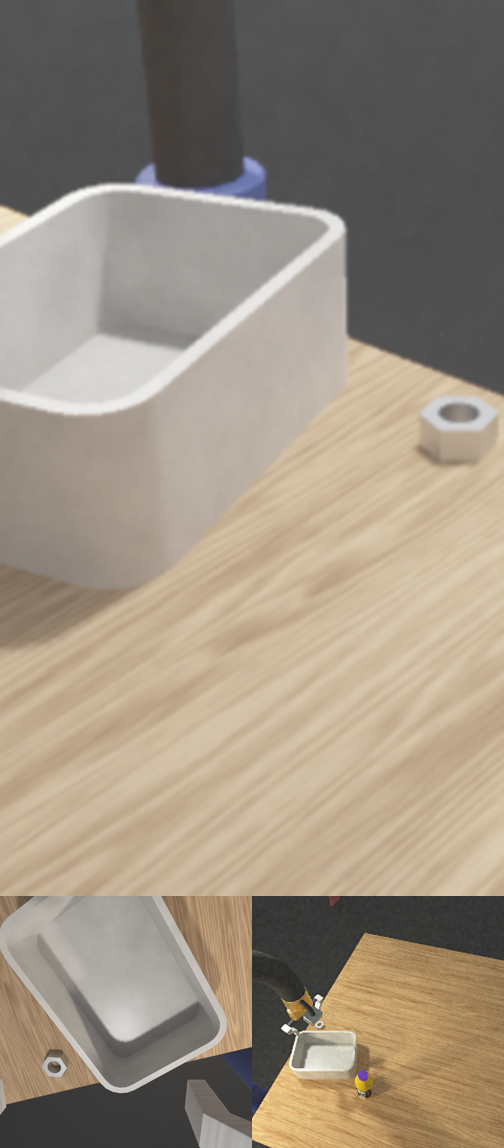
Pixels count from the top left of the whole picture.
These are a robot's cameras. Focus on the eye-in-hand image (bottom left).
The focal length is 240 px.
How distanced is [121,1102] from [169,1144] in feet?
1.20

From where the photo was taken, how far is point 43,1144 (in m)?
1.32

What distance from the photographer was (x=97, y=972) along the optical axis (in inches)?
12.76

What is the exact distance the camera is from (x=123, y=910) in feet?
0.98

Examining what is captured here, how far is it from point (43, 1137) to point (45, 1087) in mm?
1105

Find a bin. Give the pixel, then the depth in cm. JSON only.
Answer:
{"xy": [115, 983], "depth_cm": 32.8}

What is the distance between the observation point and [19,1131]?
4.234 feet

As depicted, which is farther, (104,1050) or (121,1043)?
(121,1043)

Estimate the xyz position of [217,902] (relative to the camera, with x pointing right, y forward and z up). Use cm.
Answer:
(11.5, 29.8, 15.0)

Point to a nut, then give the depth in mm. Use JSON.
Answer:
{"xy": [53, 1069], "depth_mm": 365}

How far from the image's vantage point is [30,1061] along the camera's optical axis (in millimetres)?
371

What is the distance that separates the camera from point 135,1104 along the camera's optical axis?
4.018 feet

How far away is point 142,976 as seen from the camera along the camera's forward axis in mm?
324

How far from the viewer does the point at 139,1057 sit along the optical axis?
1.109ft

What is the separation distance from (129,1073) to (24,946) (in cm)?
20.0

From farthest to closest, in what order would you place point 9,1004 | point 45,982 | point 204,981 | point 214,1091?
point 214,1091 → point 9,1004 → point 45,982 → point 204,981

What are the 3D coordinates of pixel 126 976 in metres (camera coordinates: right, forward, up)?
(0.001, 0.325, 0.062)

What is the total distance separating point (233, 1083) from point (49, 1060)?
1076 millimetres

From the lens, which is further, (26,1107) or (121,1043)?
(26,1107)
